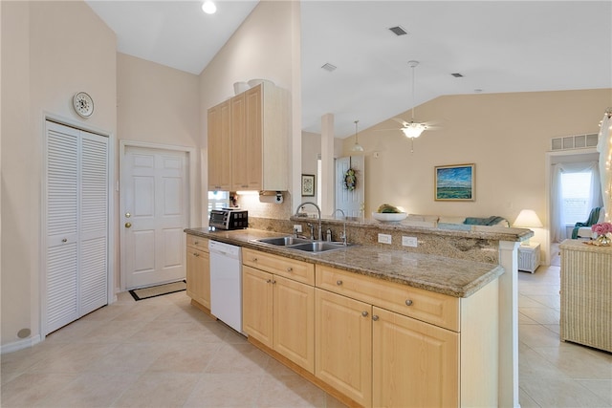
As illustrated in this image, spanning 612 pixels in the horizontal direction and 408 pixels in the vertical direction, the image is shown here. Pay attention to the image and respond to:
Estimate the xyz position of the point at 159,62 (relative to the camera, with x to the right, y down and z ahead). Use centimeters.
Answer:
(-212, -204, 435)

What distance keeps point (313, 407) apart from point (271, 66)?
3326 mm

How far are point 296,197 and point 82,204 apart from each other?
2326 millimetres

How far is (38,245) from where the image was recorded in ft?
8.98

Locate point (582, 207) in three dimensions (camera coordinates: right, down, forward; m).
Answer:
(7.27, 0.10, 7.91)

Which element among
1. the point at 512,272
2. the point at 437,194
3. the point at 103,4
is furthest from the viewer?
the point at 437,194

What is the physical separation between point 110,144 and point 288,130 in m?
2.18

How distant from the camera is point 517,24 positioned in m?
3.29

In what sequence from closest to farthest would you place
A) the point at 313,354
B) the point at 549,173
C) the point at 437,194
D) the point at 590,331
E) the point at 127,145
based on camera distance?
the point at 313,354 < the point at 590,331 < the point at 127,145 < the point at 549,173 < the point at 437,194

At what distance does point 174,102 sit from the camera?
456 centimetres

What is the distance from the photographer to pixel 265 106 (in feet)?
10.2

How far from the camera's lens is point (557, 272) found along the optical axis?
5.05 m

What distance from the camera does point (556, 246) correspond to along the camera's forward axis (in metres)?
7.37

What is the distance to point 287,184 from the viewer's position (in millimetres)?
3348

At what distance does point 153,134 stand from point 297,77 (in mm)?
2369

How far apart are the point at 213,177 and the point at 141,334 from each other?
1921 mm

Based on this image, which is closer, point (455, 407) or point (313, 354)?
point (455, 407)

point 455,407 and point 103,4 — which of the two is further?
point 103,4

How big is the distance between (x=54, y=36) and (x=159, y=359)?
3.13m

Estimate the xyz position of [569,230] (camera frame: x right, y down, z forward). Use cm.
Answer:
(704, 72, 805)

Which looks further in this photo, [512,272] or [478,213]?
[478,213]

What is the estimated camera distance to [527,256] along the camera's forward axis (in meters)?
5.00

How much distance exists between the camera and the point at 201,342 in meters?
2.75
